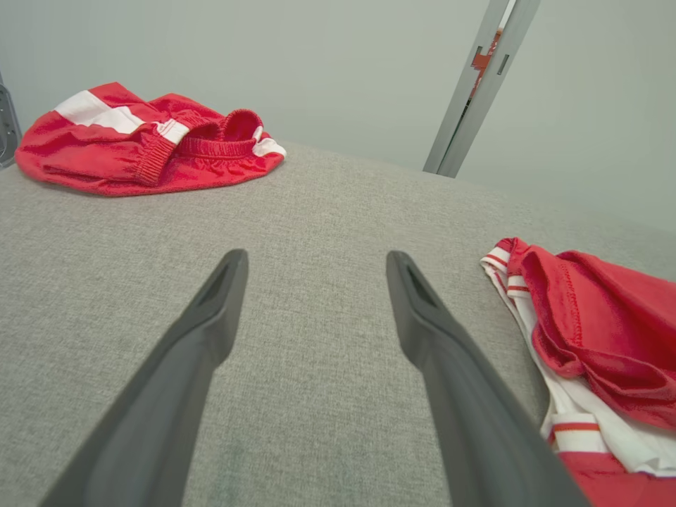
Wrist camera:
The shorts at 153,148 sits 26.7 centimetres from the camera.
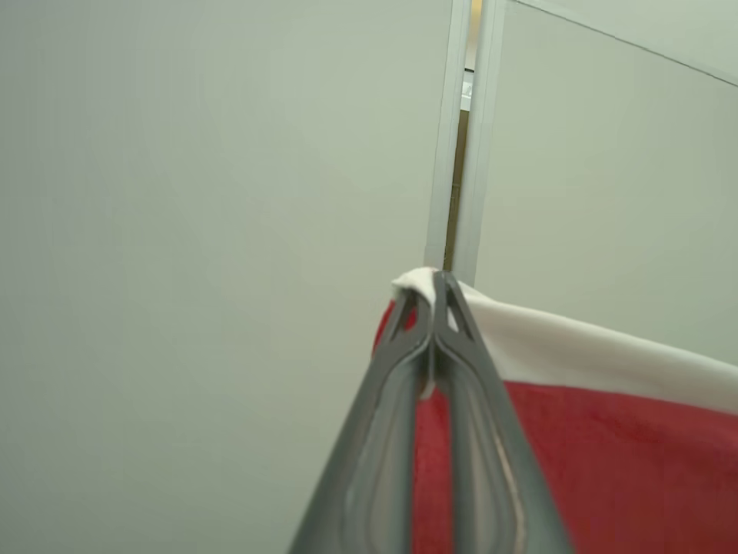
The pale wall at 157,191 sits 48.7 centimetres from the camera.
